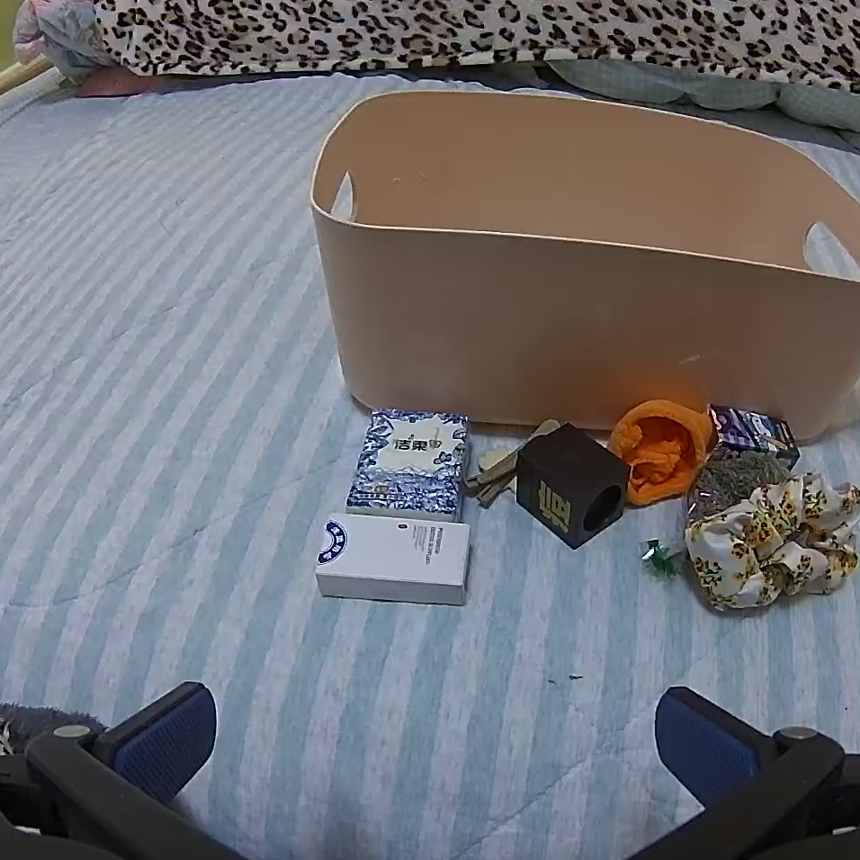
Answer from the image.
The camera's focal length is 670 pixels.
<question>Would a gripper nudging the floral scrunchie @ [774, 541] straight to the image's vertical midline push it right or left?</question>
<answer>Left.</answer>
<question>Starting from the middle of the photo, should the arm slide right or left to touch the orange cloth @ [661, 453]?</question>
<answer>Right.</answer>
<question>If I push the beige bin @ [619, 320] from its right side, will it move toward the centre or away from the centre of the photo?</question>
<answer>Toward the centre.</answer>
